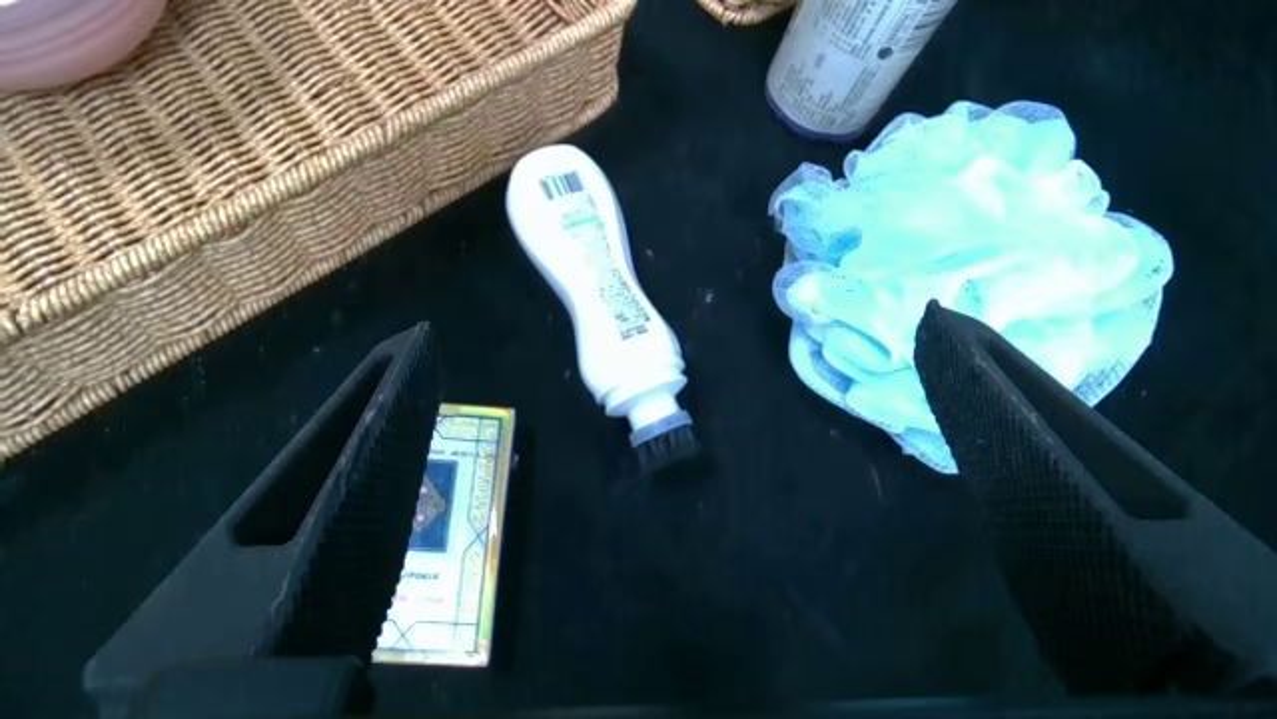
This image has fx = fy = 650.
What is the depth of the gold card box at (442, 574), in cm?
23.7
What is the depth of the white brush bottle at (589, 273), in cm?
28.5
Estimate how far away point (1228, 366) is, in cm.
33.8
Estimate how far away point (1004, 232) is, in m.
0.224
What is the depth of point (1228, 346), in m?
0.343
